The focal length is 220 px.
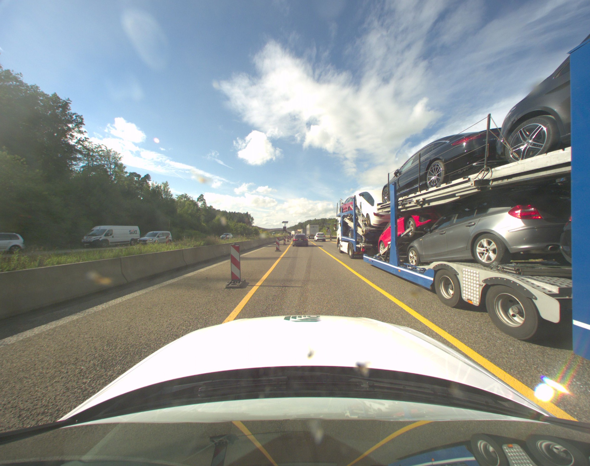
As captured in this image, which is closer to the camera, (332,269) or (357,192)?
(332,269)

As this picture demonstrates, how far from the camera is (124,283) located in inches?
262

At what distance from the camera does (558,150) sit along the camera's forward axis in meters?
2.71

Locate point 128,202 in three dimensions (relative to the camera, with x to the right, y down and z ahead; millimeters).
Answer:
(-29457, -4927, 38112)

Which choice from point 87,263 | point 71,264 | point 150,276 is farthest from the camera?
point 150,276

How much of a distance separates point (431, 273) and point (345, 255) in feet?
31.8

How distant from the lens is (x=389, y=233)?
8.65 meters

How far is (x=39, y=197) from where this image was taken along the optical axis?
22.0m

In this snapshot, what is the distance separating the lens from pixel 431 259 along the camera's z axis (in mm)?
5785

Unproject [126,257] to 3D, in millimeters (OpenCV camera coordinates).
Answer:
(-5518, 819, 7052)

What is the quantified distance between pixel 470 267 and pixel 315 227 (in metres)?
55.3

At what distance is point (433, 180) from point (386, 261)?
3330mm

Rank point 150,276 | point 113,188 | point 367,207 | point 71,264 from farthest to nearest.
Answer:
point 113,188 → point 367,207 → point 150,276 → point 71,264

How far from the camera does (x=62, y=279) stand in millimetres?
5178

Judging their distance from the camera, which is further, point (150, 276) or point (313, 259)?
point (313, 259)

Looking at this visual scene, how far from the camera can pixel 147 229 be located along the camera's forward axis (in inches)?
1590

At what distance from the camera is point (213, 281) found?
6225 mm

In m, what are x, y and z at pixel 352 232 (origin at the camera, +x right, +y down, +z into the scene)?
(3.43, 0.04, 14.16)

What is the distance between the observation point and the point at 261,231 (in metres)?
39.0

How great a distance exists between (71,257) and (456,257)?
9460mm

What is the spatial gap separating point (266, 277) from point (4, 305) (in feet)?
18.4

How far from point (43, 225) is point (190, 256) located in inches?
984

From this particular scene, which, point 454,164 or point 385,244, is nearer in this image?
point 454,164
